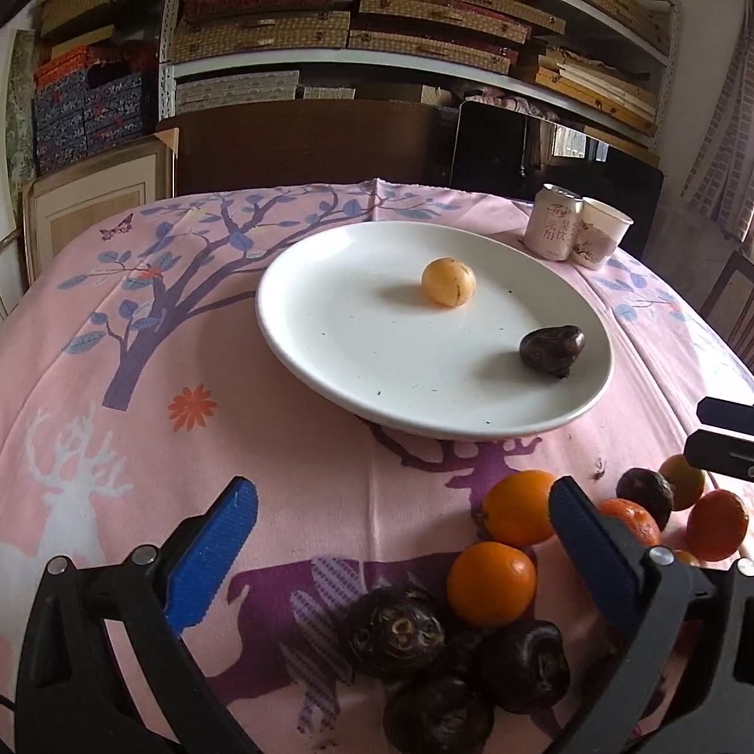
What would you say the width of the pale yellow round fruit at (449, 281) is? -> 42 mm
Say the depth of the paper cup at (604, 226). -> 361 mm
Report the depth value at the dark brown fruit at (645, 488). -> 146 mm
